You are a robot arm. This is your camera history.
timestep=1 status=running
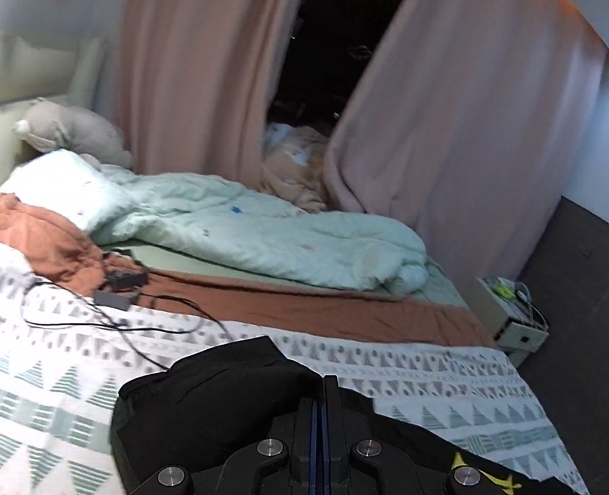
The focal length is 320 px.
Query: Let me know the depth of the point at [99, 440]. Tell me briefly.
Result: I'd estimate 34 cm.
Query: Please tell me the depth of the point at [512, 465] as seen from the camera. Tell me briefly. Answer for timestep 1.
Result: 48 cm, roughly.
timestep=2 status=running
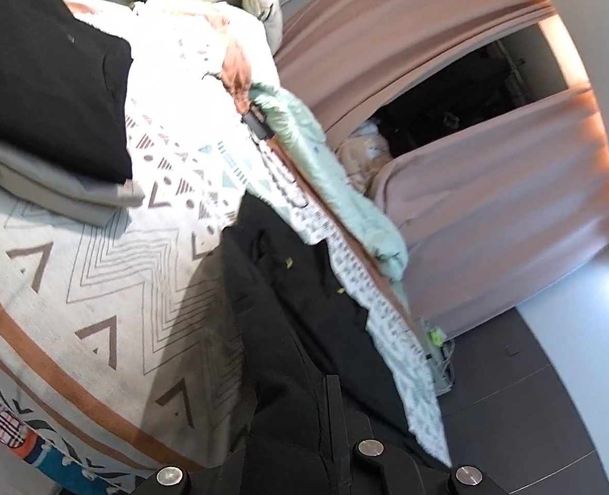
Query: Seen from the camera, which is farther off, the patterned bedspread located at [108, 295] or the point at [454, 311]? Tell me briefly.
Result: The farther one is the point at [454, 311].
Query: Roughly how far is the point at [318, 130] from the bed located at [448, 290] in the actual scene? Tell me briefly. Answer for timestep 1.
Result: About 103 cm apart.
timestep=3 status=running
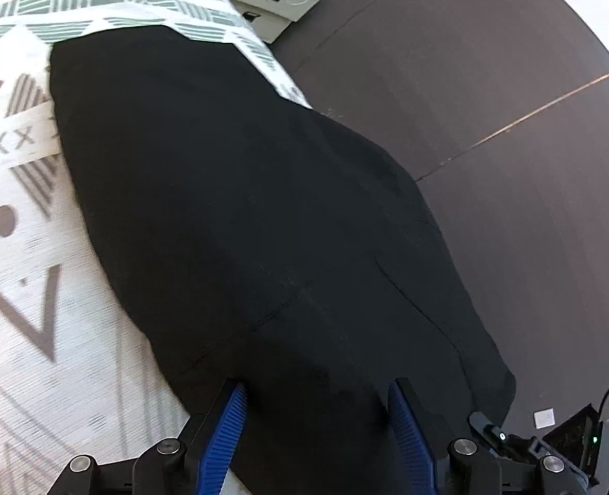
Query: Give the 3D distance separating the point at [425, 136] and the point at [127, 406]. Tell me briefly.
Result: About 114 cm apart.
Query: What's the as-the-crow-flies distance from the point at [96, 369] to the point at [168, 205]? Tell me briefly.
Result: Close to 7 cm.
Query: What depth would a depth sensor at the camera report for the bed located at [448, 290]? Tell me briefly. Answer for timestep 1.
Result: Around 129 cm.
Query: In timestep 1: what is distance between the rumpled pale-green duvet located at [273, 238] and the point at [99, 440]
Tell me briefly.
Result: About 81 cm apart.
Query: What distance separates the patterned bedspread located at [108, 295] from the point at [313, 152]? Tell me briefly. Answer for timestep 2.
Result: About 134 cm.
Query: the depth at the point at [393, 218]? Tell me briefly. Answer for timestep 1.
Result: 145 cm from the camera.
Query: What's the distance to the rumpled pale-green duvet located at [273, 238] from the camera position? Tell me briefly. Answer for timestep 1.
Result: About 106 cm from the camera.
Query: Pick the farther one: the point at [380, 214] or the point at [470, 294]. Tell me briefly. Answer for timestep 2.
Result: The point at [470, 294] is more distant.
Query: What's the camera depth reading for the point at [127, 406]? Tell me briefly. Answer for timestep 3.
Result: Depth: 10 cm.
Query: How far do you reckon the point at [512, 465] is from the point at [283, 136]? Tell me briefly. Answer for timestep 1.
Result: 148 cm or so.
